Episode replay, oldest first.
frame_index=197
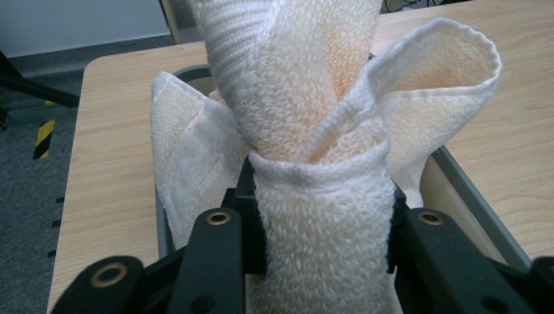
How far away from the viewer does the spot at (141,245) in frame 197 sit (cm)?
24.5 cm
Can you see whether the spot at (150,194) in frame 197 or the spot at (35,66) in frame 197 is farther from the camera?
the spot at (35,66) in frame 197
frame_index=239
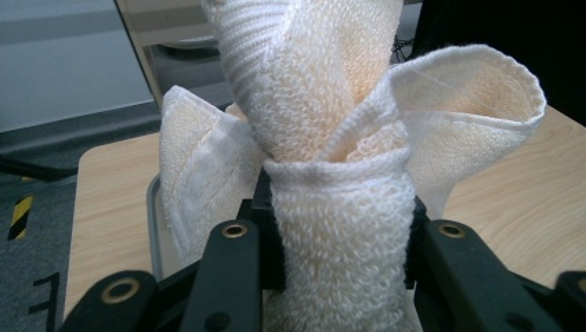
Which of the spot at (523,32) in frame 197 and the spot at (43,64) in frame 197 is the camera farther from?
the spot at (43,64) in frame 197
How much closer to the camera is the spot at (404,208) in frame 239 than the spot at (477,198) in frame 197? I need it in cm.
10.2 cm
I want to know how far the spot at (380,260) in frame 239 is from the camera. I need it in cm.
7.2 cm
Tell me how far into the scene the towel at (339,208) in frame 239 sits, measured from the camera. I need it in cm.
7.2 cm
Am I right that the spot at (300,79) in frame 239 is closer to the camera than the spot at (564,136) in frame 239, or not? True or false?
true
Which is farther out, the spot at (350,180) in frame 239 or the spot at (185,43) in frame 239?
the spot at (185,43) in frame 239
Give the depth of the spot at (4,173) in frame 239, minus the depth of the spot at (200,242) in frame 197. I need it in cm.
113.3 cm
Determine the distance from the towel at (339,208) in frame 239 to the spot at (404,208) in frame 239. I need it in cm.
1.7 cm
